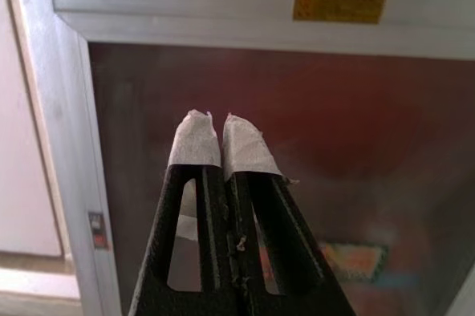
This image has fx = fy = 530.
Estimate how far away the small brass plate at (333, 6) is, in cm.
55.3
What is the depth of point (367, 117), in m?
0.639
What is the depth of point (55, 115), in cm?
69.9
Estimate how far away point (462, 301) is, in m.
0.824
